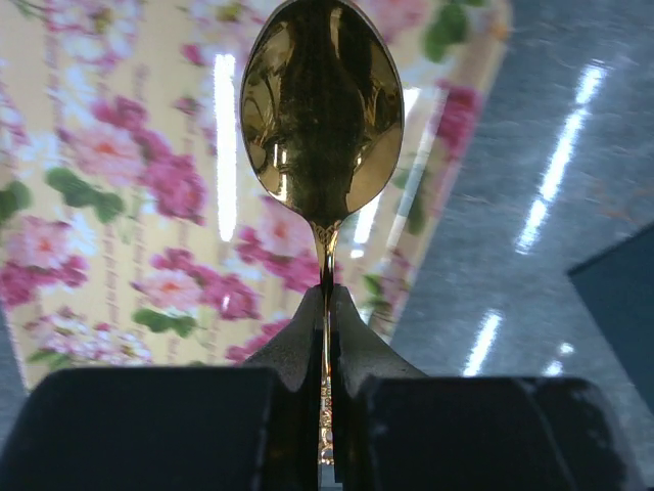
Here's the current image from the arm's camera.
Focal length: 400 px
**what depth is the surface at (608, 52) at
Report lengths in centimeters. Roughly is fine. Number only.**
18

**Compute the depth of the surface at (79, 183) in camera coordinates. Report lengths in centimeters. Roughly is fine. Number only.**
19

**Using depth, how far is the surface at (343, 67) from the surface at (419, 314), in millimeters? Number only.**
188

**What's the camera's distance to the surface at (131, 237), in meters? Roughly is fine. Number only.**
0.21

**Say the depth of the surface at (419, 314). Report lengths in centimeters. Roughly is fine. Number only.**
26

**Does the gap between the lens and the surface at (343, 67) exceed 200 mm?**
No

